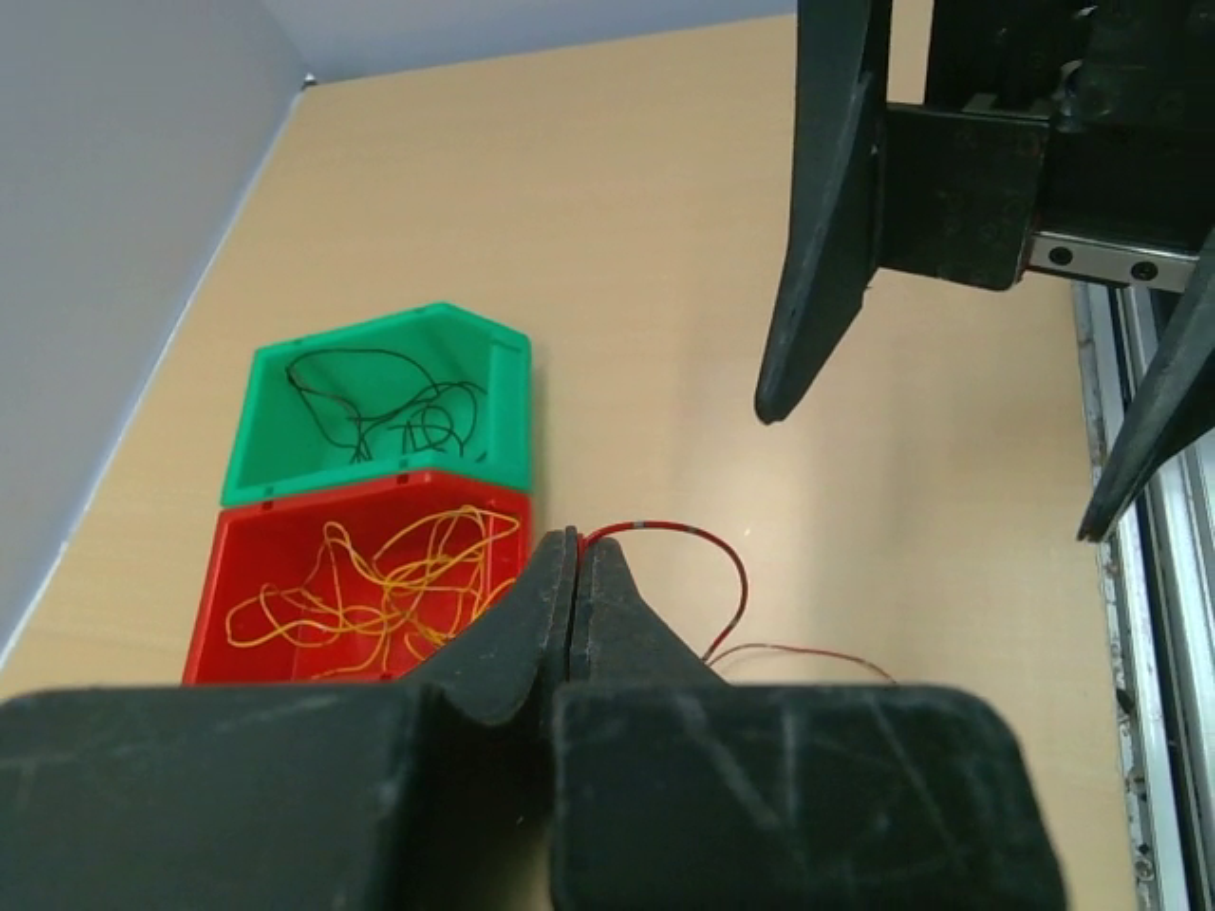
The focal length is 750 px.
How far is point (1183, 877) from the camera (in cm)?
31.2
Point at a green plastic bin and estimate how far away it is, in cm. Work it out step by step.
Location: (414, 390)
Endpoints: (244, 409), (529, 395)
Size in the image = √((529 - 244)² + (409 - 395)²) = 285 px
True size ≈ 18.2 cm
Distance = focal length · true size / size in the image = 750 · 18.2 / 285 = 47.9 cm
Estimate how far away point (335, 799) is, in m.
0.030
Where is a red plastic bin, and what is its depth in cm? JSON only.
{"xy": [268, 541], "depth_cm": 44.9}
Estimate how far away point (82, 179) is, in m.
0.583
